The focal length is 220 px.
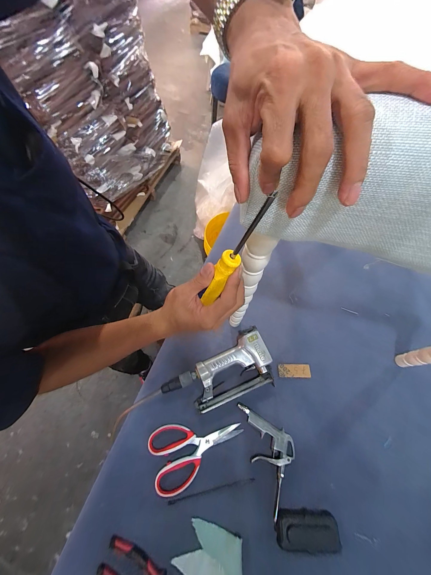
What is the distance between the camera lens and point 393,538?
397 mm

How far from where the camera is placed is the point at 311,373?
535 millimetres

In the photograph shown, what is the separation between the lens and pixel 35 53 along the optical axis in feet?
3.073

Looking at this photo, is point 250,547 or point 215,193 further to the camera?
point 215,193

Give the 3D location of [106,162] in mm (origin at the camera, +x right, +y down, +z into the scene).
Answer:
(-662, -759, 1357)

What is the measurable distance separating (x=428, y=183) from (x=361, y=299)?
55.2 cm

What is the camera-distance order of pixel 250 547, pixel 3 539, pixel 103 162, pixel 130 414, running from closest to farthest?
pixel 250 547 → pixel 130 414 → pixel 3 539 → pixel 103 162

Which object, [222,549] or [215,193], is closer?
[222,549]

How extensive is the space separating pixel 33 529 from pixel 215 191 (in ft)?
5.684

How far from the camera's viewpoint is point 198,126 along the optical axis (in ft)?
7.813

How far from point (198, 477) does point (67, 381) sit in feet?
1.018

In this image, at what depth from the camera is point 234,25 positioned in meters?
0.169

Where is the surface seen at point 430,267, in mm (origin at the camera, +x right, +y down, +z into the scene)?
(215, -20, 223)

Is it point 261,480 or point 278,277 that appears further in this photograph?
point 278,277

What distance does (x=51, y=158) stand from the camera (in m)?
0.211

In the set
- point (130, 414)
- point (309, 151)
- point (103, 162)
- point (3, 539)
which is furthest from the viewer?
point (103, 162)

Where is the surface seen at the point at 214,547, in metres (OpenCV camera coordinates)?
(-0.002, 0.457, 0.393)

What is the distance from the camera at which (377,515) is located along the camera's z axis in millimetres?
412

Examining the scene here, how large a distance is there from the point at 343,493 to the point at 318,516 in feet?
0.207

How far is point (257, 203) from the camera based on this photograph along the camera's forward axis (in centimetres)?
21.1

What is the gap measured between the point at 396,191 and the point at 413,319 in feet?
2.098

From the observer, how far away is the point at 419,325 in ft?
2.036

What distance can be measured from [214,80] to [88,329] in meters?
2.173
